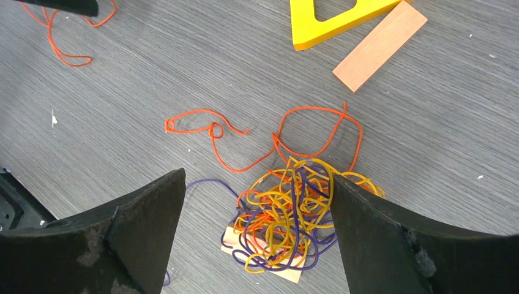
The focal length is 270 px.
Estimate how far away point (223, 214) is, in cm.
25.9
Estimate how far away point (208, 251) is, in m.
0.263
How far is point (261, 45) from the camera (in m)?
0.250
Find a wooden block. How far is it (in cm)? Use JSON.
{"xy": [404, 21], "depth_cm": 20.3}
